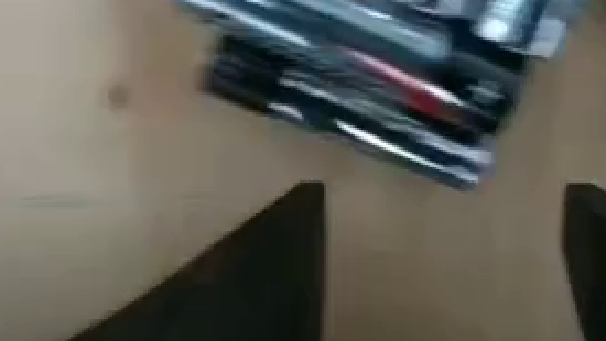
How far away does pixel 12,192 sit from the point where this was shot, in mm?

Roughly 125 mm.

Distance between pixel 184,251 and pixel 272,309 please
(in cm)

~5.8 cm

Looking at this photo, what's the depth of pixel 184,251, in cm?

About 12.7 cm.

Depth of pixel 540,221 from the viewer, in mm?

116 mm, roughly.

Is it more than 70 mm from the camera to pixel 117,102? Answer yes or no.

Yes.

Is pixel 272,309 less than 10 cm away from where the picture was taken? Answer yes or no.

Yes.

